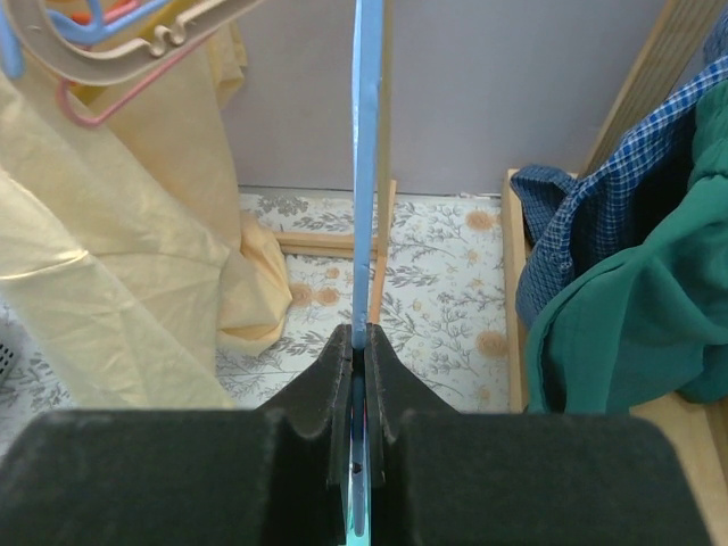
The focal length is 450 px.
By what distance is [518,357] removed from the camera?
0.503 m

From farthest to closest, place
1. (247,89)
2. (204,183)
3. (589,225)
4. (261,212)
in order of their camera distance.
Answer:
1. (261,212)
2. (247,89)
3. (204,183)
4. (589,225)

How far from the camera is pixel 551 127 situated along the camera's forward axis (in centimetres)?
60.4

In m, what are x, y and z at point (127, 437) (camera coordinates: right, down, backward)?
(-0.018, 0.012, -0.033)

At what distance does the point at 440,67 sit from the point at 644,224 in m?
0.379

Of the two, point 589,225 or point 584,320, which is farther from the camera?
point 589,225

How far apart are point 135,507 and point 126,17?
0.282 metres

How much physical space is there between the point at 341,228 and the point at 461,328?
0.765ft

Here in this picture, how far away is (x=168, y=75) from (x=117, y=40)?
6.71 inches

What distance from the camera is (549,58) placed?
0.524 metres

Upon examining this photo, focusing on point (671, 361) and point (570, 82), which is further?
point (570, 82)

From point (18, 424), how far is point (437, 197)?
63.2cm

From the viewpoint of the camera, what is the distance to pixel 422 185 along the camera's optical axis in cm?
71.4

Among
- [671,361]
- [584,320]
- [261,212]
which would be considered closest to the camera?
[584,320]

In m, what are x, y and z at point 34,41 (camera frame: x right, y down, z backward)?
(-0.152, -0.109, -0.203)

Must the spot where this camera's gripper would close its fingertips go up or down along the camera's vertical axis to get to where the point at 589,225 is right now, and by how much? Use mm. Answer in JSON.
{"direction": "up", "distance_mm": 50}

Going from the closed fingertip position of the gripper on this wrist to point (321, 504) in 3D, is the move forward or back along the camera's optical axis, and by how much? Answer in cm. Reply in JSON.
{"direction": "back", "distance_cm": 9.1}

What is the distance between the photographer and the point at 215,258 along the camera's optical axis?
0.379 meters

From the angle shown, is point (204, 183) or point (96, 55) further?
point (204, 183)

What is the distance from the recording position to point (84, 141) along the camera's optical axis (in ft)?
0.855

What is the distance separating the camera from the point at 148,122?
38.6cm

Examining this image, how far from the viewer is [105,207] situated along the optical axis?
0.273 m

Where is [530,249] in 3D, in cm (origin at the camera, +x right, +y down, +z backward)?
(23.0, -3.9, -61.7)

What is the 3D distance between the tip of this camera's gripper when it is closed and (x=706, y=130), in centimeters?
17.3

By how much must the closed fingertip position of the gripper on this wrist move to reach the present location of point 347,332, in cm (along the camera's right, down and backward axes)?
(-0.4, -0.3, 1.6)

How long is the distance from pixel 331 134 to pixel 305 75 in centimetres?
9.4

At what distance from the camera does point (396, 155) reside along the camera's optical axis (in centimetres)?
66.6
